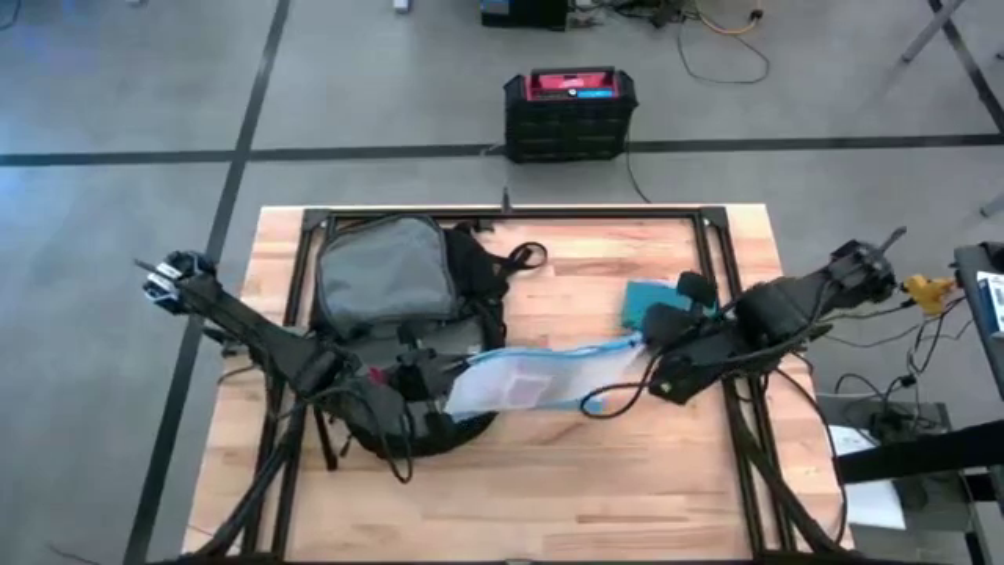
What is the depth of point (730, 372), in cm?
58.3
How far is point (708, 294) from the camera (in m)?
0.717
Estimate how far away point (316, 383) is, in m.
0.646
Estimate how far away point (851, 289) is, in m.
0.585
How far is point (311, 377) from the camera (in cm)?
64.2
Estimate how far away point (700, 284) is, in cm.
71.3
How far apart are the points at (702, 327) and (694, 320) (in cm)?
1.5
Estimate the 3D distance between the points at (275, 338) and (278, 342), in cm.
0.8
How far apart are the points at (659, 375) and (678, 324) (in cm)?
7.9
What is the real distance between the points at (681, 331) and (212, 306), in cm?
61.6
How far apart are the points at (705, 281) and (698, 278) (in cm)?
1.2
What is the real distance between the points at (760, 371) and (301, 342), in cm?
77.5
